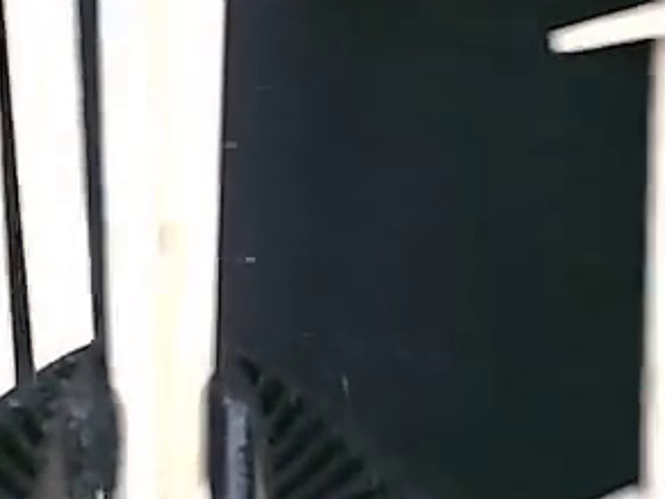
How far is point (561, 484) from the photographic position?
0.234 metres

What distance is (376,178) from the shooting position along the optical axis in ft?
0.667

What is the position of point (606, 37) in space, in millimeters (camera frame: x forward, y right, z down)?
(211, 54, -42)

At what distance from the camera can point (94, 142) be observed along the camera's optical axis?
7.21 inches

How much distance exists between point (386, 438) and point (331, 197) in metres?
0.054

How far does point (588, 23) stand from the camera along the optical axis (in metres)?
0.209

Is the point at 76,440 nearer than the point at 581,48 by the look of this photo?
Yes

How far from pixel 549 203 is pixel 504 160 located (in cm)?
1.4

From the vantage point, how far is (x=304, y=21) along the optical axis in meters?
0.190

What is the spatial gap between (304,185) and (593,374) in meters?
0.079

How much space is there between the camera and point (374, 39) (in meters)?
0.195

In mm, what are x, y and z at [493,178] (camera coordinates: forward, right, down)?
(211, 32, -14)

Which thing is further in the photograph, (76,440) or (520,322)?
(520,322)

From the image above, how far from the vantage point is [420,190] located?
0.678ft

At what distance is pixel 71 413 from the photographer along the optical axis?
11.6cm

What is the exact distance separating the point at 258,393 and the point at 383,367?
0.306 feet

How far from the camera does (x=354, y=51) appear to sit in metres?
0.195

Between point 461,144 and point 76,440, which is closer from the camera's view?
point 76,440

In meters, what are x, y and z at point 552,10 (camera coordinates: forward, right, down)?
(0.206, 0.042, -0.046)

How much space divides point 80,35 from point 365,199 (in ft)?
0.207

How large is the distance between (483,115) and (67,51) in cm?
8.2
